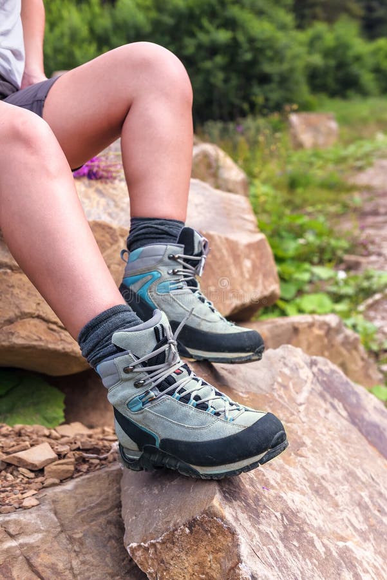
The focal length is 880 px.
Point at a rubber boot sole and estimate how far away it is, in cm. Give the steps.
Pixel: (187, 470)
Edge pixels: (123, 464), (284, 450)
Size in pixels = √((284 - 123)² + (464 - 450)²) = 162 px
True size ≈ 22.2 cm
Depth = focal length × true size / size in pixels = 880 × 22.2 / 162 = 120.6 cm
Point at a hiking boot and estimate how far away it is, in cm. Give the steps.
Pixel: (180, 410)
Edge pixels: (108, 357), (254, 467)
Size in pixels = √((254 - 108)² + (467 - 357)²) = 183 px
True size ≈ 24.8 cm
Depth = focal length × true size / size in pixels = 880 × 24.8 / 183 = 119.3 cm
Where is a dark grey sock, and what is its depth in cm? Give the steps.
Pixel: (105, 332)
Edge pixels: (84, 356), (129, 306)
Size in pixels = √((129 - 84)² + (356 - 306)²) = 67 px
True size ≈ 9.1 cm
Depth = focal length × true size / size in pixels = 880 × 9.1 / 67 = 119.5 cm
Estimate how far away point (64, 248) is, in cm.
119.1
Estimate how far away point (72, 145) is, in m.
1.444
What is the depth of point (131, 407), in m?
1.206
